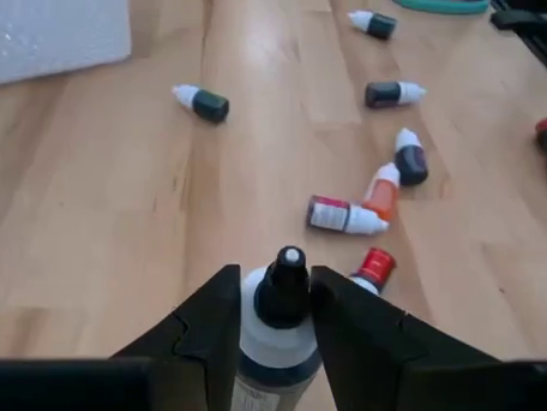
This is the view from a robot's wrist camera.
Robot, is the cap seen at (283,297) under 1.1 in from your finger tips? Yes.
